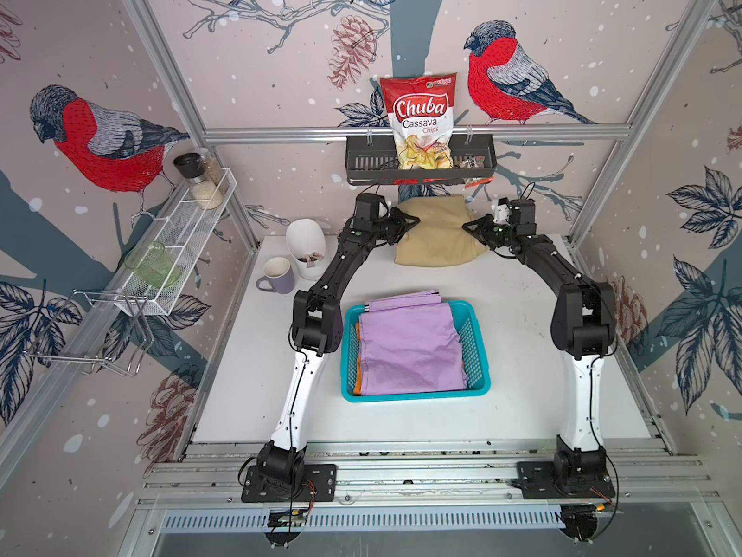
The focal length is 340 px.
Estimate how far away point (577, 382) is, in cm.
63.2
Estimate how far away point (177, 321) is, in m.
0.875
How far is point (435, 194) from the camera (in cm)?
116.0
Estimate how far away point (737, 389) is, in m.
0.687
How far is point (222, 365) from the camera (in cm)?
94.8
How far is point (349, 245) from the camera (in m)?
0.808
